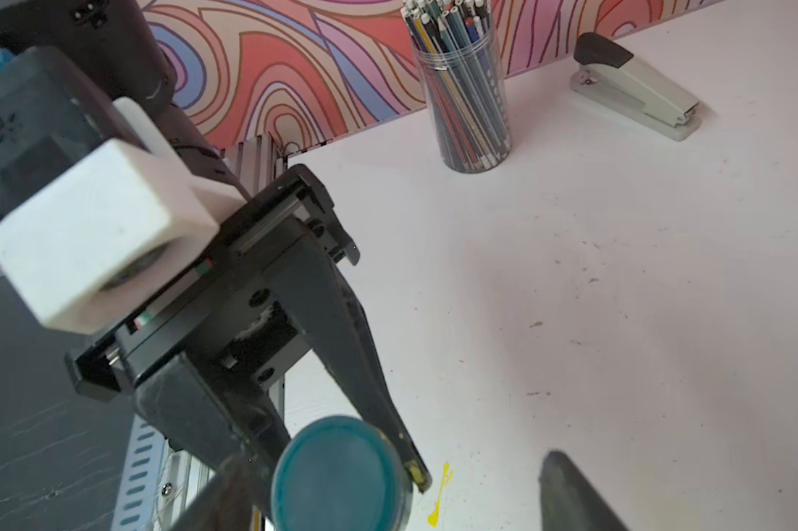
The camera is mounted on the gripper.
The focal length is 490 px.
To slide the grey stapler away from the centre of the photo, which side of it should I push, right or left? left
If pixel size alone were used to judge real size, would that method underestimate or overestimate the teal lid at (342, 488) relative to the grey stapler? overestimate
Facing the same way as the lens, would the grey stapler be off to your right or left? right
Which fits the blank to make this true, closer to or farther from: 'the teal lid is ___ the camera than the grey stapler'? closer to
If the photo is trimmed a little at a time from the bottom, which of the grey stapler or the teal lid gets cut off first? the teal lid
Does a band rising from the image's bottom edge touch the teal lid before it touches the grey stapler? yes
